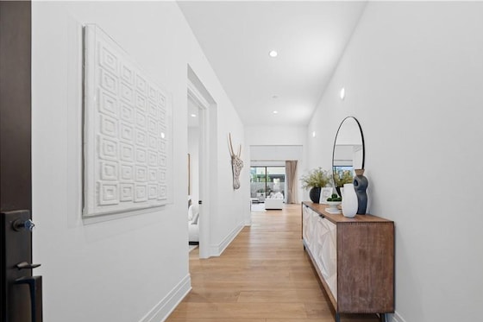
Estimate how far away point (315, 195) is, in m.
3.73
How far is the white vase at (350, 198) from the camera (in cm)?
197.2
